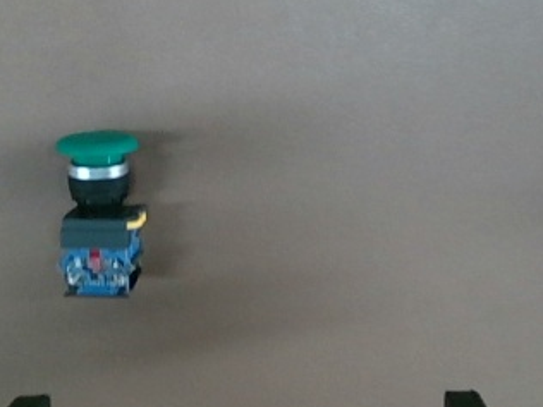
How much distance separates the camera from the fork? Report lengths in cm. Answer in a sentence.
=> No fork in view, so I can't say.
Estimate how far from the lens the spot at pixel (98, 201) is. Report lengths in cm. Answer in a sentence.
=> The distance between the camera and the spot at pixel (98, 201) comes out to 32.2 cm.
